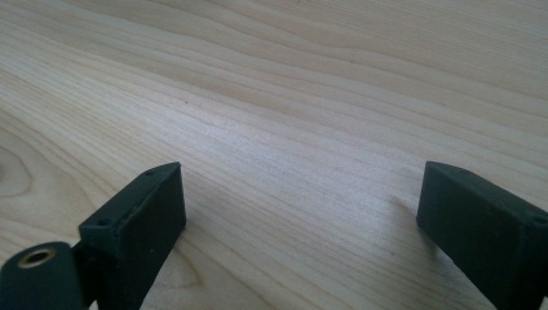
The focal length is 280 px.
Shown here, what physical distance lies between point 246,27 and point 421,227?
12.9cm

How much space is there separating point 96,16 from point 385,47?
0.163 metres

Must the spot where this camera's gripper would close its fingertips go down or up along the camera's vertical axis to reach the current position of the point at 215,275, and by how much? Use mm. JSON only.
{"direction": "down", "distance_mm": 36}

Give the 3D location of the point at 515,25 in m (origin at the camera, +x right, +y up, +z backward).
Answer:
(0.129, 0.070, -0.150)

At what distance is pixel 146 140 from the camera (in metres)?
0.124

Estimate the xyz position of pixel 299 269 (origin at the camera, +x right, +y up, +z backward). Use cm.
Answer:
(0.9, -4.0, -9.9)

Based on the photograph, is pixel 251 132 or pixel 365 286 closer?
pixel 365 286

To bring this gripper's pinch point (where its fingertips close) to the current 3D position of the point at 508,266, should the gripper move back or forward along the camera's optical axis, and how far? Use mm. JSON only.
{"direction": "back", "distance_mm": 54}

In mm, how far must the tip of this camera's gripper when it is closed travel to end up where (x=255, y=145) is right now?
22

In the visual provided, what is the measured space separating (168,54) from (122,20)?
0.139 feet

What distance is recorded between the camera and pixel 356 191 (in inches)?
4.36

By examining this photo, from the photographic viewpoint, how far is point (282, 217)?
10.7 cm

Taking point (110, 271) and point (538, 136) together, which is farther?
point (538, 136)

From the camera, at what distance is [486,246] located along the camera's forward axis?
6.4 cm

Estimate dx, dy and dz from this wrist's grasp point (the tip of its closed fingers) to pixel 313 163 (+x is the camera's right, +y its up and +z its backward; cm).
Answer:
(0.8, 0.3, -0.4)

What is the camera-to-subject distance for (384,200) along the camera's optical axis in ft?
0.357

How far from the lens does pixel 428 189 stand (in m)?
0.084

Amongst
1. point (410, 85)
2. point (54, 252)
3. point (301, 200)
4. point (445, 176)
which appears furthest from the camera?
point (410, 85)

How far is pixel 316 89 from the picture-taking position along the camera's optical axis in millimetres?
133

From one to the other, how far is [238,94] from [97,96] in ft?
0.225

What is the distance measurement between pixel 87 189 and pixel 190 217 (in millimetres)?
46

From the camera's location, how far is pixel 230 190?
4.44 inches

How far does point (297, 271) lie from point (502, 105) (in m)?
0.119

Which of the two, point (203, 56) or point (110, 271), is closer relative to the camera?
point (110, 271)

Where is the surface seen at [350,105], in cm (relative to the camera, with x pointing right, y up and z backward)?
(3.5, 2.3, -12.9)

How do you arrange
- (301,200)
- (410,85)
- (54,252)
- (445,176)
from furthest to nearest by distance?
(410,85) → (301,200) → (445,176) → (54,252)

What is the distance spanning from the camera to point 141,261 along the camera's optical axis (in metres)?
0.065
